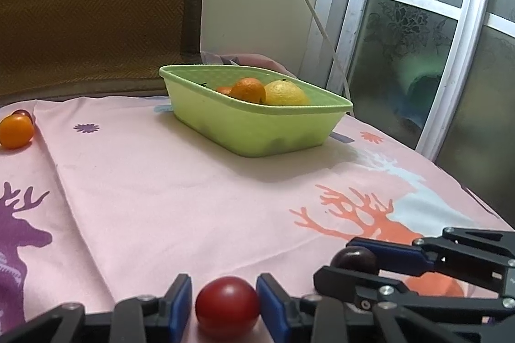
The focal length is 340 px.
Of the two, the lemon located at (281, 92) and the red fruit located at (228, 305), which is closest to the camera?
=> the red fruit
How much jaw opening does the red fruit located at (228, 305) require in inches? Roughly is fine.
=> 1 inch
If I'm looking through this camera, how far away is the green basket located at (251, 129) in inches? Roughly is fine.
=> 11 inches
